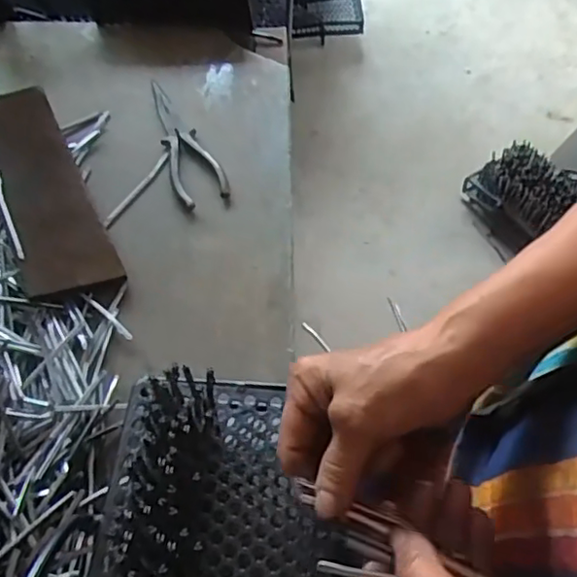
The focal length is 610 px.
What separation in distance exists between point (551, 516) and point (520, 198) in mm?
851

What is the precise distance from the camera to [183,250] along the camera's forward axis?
0.578 metres

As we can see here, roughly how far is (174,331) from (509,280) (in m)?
0.294

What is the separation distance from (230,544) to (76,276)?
286 mm

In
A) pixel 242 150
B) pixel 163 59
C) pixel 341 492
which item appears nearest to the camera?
pixel 341 492

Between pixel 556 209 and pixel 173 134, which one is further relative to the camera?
pixel 556 209

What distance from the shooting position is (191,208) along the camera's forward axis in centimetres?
59.2

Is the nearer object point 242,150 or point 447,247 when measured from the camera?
point 242,150

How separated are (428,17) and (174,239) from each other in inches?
45.80

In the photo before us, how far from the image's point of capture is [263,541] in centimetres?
36.5

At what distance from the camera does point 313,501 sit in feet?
1.087

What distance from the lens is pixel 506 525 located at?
0.355 metres

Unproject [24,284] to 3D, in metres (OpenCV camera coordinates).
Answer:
(-0.230, -0.004, 0.536)

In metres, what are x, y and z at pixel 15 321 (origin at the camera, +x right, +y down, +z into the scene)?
(-0.237, 0.028, 0.532)

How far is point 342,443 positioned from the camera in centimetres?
31.9

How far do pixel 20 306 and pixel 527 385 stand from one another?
41.5 centimetres

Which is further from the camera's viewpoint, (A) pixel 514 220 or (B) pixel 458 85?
(B) pixel 458 85

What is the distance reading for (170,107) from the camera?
2.164 ft

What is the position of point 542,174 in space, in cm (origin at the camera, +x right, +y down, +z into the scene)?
(45.1, -20.3, 109.1)

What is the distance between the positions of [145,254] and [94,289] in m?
0.057

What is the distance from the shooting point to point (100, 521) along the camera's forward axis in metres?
0.377

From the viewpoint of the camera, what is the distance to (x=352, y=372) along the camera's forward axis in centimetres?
32.8

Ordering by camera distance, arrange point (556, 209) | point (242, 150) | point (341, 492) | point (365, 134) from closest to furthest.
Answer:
point (341, 492), point (242, 150), point (556, 209), point (365, 134)
